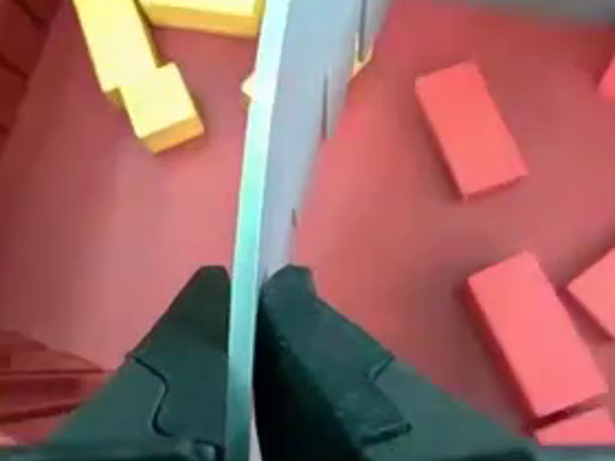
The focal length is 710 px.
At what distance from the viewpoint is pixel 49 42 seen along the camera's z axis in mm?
314

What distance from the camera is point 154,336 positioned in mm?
79

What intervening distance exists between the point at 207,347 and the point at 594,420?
209 millimetres

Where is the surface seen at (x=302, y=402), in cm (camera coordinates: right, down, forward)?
(-0.1, 1.7, 7.4)

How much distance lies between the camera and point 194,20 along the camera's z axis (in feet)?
0.980

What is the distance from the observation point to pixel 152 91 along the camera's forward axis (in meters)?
0.280

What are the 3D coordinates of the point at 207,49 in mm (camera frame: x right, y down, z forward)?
(-44, -79, 305)

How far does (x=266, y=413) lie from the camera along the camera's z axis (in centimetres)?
8.9

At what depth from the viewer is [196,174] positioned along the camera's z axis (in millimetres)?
295

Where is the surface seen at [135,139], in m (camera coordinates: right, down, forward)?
(-0.074, -0.039, 0.301)

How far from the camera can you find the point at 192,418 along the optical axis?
0.207 ft

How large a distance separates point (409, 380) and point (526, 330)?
0.630 feet

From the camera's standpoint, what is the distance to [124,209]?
0.963ft

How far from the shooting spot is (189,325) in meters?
0.083
